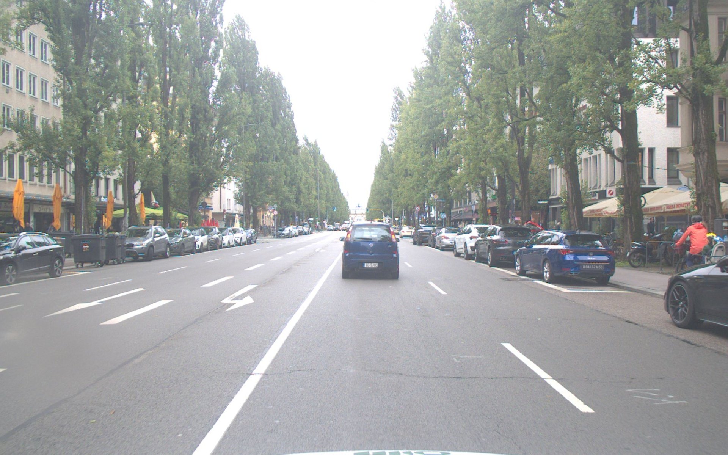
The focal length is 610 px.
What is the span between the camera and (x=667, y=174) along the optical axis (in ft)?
138

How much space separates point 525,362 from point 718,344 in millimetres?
3200

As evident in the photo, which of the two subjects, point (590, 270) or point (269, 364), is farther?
point (590, 270)

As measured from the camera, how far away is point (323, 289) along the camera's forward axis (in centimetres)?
1465

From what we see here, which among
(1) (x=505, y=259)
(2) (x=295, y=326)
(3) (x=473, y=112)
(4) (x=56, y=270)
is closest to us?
(2) (x=295, y=326)

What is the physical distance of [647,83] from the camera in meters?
19.2

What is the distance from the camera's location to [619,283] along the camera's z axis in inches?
665

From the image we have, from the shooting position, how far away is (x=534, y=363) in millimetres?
6970

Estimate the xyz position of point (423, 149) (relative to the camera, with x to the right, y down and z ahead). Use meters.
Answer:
(6.96, -9.14, 79.49)

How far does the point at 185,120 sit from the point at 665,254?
38.5m

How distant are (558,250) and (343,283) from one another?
5.93 meters

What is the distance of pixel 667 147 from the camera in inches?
1662

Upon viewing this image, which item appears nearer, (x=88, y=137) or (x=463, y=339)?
(x=463, y=339)

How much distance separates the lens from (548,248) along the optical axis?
57.3 ft

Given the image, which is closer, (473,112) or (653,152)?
(653,152)

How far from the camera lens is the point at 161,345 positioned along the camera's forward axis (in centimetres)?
774

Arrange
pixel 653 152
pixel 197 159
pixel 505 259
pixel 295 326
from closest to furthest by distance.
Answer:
pixel 295 326
pixel 505 259
pixel 653 152
pixel 197 159

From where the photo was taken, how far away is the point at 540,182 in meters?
59.2

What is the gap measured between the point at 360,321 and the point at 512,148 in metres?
33.3

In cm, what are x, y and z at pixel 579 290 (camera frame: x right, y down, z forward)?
(518, 157, 1513)

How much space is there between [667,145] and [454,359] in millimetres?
40546

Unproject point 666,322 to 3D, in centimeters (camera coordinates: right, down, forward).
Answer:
(491, 155, 1014)

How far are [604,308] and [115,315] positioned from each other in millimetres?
9040
